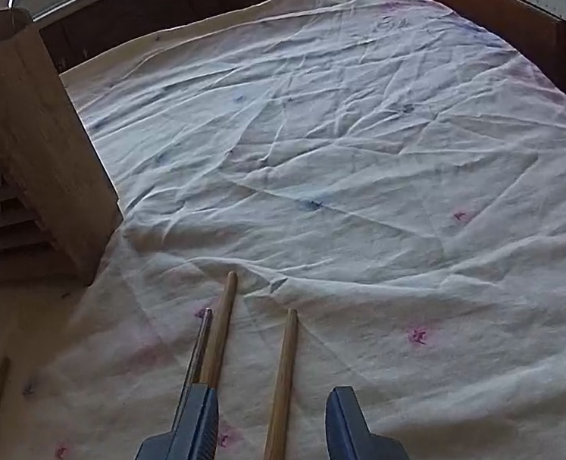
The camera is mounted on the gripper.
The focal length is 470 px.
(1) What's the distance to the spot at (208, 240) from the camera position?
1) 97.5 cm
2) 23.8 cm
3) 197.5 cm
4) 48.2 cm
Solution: 2
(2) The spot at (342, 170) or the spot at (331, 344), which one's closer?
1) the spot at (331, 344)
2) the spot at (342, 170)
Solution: 1
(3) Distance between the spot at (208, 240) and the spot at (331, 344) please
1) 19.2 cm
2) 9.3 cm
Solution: 2
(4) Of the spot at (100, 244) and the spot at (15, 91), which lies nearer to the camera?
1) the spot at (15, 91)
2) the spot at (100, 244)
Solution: 1
